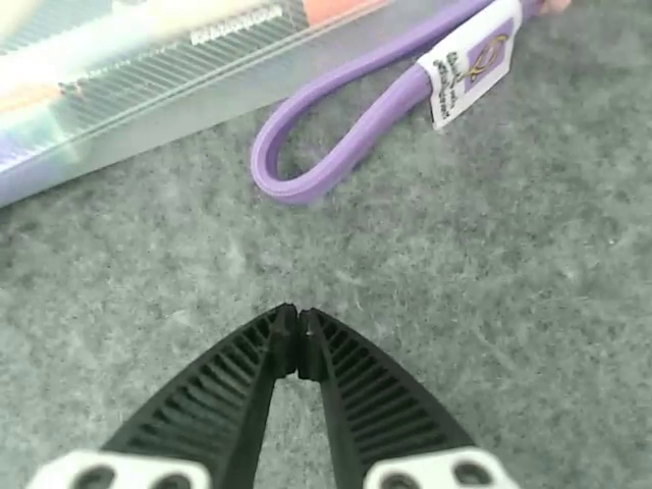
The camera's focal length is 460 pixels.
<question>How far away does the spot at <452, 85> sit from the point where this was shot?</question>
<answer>approx. 13.1 cm</answer>
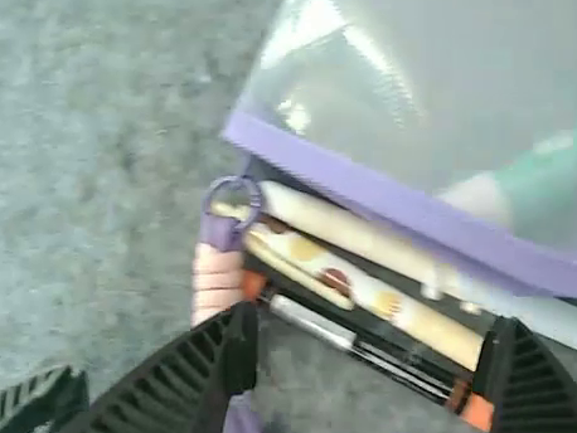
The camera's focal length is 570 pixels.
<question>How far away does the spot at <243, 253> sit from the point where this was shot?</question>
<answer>approx. 19.9 cm</answer>
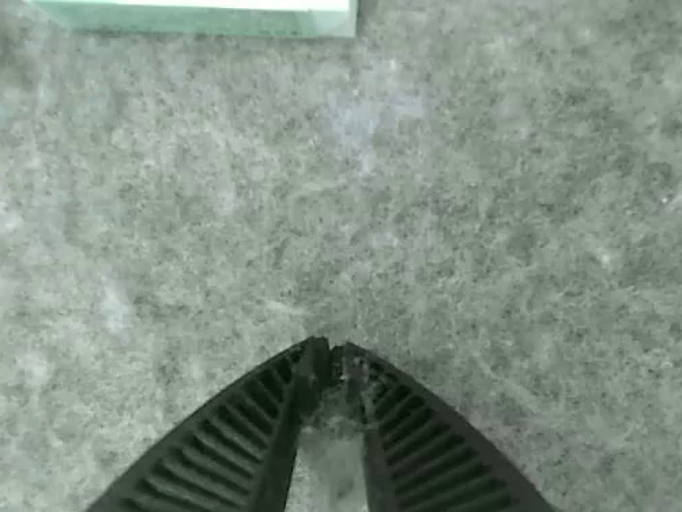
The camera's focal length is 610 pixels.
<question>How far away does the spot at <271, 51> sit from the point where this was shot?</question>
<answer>approx. 12.5 cm</answer>
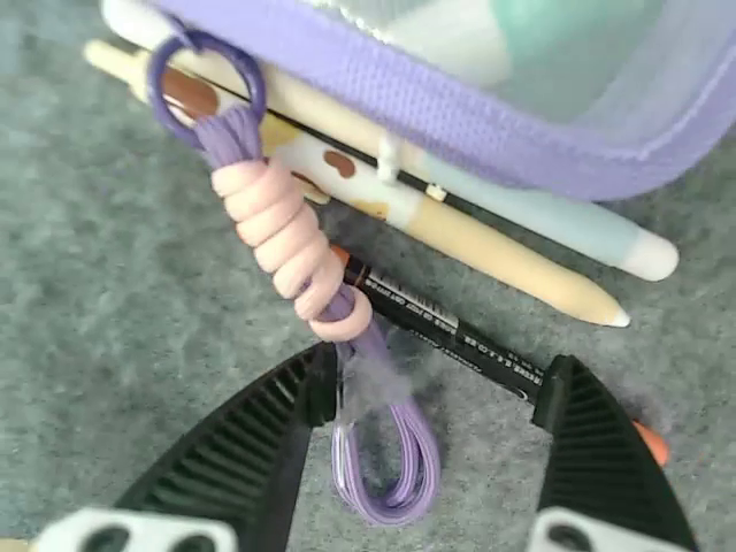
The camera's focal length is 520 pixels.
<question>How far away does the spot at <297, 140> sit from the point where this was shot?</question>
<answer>approx. 11.9 cm</answer>
